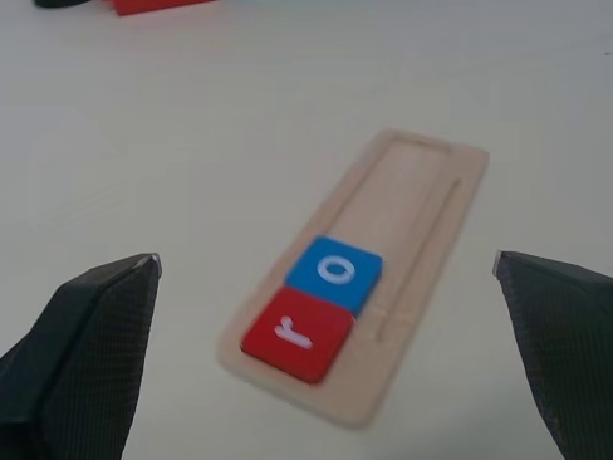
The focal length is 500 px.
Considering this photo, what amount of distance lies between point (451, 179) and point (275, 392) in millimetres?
158

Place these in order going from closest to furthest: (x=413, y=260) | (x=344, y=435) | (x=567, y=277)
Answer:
(x=567, y=277), (x=344, y=435), (x=413, y=260)

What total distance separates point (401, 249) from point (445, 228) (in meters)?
0.03

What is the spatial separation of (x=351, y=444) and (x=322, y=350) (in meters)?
0.03

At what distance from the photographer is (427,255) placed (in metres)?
0.23

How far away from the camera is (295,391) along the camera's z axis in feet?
0.58

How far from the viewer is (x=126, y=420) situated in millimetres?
81

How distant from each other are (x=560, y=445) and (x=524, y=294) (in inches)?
1.04

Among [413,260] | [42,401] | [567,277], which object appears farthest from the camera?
[413,260]

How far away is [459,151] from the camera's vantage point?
295 mm

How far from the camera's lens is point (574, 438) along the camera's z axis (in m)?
0.08

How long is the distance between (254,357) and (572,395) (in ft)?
0.42

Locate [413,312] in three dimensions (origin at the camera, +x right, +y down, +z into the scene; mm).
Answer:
(44, 34, 208)

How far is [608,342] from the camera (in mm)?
71

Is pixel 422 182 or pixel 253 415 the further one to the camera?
pixel 422 182

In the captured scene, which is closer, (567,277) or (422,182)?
(567,277)

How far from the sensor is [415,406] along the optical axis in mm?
175

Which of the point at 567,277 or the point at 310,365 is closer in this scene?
the point at 567,277

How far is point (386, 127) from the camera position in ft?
1.04

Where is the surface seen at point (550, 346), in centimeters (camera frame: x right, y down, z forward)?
(4.1, 2.0, 8.5)

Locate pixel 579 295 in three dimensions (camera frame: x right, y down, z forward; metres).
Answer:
(0.042, 0.010, 0.077)

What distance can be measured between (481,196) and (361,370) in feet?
0.42

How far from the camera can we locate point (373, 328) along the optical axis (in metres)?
0.20
